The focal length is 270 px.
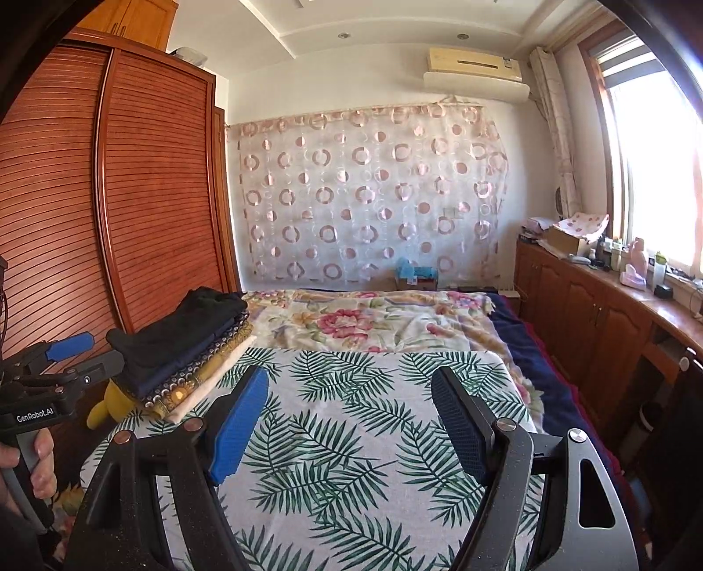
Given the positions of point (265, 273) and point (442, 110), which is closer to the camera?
point (442, 110)

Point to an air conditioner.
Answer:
(475,70)

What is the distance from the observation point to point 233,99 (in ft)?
5.731

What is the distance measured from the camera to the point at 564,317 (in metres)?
1.249

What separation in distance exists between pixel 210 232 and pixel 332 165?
1108 millimetres

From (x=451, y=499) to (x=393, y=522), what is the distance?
0.072 m

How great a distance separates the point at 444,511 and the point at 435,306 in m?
1.160

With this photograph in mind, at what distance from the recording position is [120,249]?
2.178ft

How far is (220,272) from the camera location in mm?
1301

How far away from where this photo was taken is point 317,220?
6.742 feet

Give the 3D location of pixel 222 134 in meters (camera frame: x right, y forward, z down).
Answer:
(-1.053, 1.797, -1.377)

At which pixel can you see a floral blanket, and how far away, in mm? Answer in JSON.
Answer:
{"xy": [374, 321], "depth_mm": 1241}

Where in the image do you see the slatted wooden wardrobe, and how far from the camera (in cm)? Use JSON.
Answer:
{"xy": [131, 198], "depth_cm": 68.2}

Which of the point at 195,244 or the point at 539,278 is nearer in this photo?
the point at 195,244

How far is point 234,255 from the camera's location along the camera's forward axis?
2.239m

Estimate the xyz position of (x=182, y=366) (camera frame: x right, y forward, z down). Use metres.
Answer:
(-0.271, 0.378, 0.108)

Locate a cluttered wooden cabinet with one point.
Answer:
(593, 299)

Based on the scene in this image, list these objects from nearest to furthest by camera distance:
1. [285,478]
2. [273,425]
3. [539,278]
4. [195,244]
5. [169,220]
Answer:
[285,478] → [273,425] → [169,220] → [195,244] → [539,278]

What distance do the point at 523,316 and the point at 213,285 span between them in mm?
2090

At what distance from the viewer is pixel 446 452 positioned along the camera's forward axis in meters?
0.305

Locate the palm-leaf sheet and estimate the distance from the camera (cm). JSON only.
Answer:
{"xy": [352, 439], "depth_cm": 34.3}

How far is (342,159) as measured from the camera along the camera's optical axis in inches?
73.18
